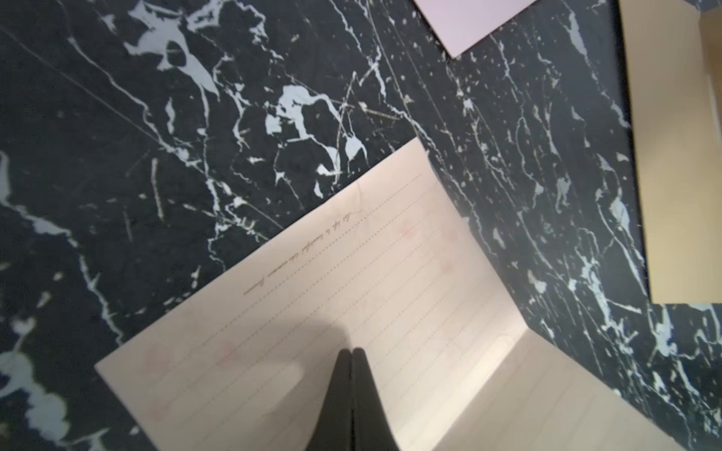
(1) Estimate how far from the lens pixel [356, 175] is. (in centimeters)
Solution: Pixel [356, 175] appears at a camera distance of 10.8 cm.
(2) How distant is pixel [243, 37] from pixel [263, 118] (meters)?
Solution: Going straight from pixel [263, 118] to pixel [243, 37] covers 0.032 m.
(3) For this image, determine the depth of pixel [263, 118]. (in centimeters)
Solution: The z-distance from the camera to pixel [263, 118] is 10.0 cm.
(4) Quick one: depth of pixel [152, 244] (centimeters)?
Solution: The depth of pixel [152, 244] is 8.5 cm.
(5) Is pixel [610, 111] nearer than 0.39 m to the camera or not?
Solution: yes
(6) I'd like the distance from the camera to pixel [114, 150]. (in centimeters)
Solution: The range from the camera to pixel [114, 150] is 8.5 cm.
